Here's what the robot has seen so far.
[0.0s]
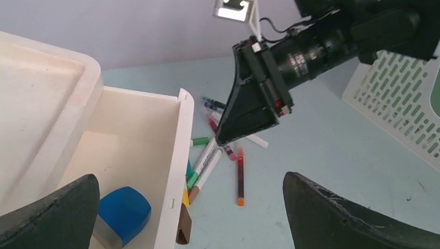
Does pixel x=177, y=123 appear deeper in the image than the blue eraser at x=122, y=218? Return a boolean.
True

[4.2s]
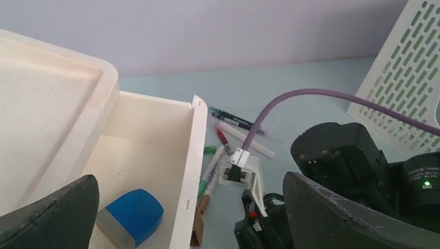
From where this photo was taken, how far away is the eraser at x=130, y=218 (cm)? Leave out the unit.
28

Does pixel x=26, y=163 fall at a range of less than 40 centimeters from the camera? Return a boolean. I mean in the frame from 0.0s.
True

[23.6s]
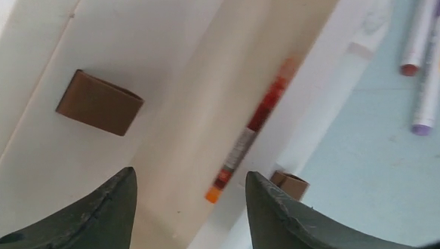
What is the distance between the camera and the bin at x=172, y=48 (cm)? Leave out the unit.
16

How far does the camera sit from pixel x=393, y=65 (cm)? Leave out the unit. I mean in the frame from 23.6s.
28

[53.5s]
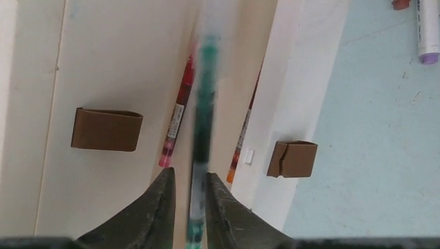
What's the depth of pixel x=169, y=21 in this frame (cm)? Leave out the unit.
18

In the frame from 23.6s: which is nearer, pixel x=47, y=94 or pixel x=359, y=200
pixel x=47, y=94

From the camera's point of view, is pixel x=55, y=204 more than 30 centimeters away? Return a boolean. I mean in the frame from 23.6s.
False

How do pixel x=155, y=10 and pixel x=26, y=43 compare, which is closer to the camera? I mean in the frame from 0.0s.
pixel x=26, y=43

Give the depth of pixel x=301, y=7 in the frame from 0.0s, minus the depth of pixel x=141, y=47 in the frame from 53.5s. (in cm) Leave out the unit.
19

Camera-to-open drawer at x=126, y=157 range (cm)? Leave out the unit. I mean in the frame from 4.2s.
35

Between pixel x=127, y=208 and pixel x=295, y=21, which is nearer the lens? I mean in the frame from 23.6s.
pixel x=127, y=208

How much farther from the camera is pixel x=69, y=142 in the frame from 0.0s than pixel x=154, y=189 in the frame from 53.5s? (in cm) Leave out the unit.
13

